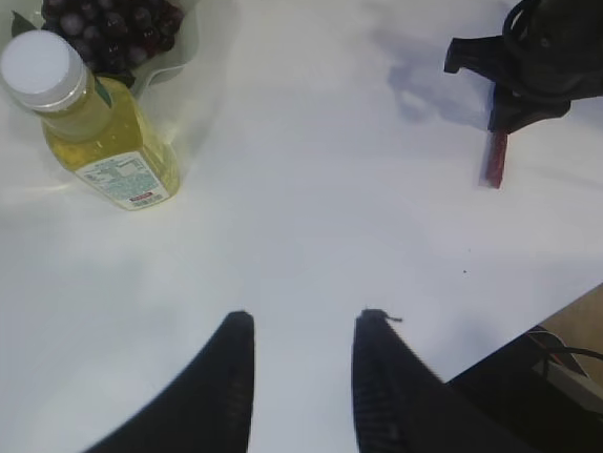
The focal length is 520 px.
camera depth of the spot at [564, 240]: 18.3 in
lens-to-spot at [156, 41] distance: 18.2 in
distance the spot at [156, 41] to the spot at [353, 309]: 11.7 in
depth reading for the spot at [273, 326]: 17.5 in
